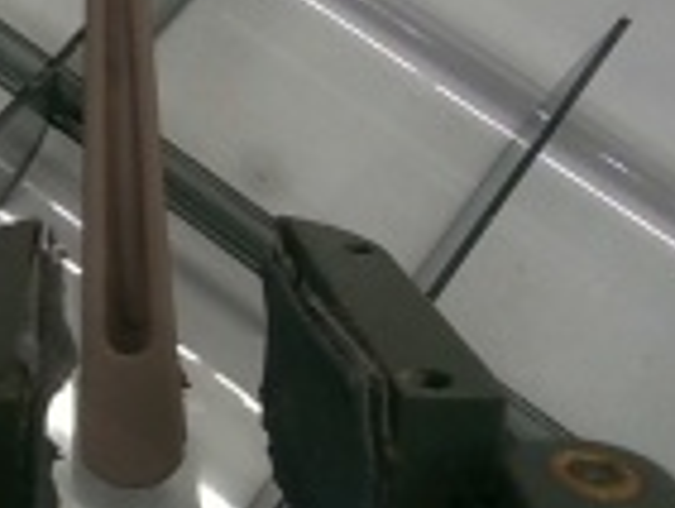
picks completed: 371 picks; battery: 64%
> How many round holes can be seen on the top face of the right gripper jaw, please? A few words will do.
Two holes
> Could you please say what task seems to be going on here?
Gripping a slotted stick
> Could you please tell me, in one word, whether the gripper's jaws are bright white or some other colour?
Black
> Give me the range from the camera to the point at [452, 21]. I need it in mm. No need to be exact.
Roughly 186 mm.
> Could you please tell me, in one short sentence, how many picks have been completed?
371 picks have been completed.
> Check whether the point at [524, 275] lies at a greater depth than the tan slotted stick at [122, 198].
Yes.
